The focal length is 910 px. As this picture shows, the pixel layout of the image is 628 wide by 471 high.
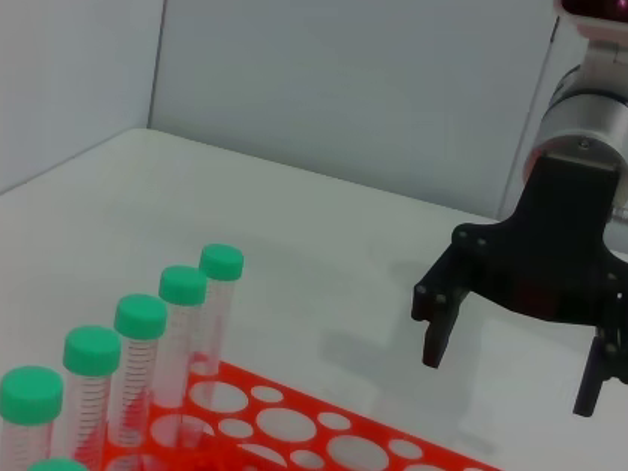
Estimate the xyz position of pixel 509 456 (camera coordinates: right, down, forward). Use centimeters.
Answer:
(11.4, 13.0, 54.2)

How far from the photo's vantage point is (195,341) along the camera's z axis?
43.5 cm

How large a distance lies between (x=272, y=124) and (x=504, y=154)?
0.238 m

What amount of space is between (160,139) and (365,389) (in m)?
0.452

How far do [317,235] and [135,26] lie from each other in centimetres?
28.1

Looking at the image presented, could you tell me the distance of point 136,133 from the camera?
0.937 m

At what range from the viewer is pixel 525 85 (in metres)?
0.899

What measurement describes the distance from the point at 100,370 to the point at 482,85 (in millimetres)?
652

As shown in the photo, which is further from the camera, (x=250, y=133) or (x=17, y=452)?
(x=250, y=133)

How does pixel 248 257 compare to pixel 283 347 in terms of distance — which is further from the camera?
pixel 248 257

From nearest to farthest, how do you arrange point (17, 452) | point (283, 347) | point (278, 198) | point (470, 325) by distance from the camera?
point (17, 452), point (283, 347), point (470, 325), point (278, 198)

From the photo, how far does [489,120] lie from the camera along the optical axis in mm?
916

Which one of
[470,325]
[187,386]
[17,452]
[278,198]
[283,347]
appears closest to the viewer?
[17,452]

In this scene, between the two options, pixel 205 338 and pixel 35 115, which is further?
pixel 35 115

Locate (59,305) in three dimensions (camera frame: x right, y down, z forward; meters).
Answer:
(-0.165, 0.046, 0.586)

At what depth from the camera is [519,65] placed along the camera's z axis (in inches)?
35.17

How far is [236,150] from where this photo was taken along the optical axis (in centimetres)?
96.8

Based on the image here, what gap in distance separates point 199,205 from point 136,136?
0.172 metres

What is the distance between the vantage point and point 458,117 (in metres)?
0.919

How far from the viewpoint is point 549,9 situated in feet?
2.858

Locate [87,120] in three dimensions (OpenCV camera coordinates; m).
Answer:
(-0.209, -0.106, 0.834)

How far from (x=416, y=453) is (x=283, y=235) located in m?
0.358

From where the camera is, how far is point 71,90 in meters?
0.787
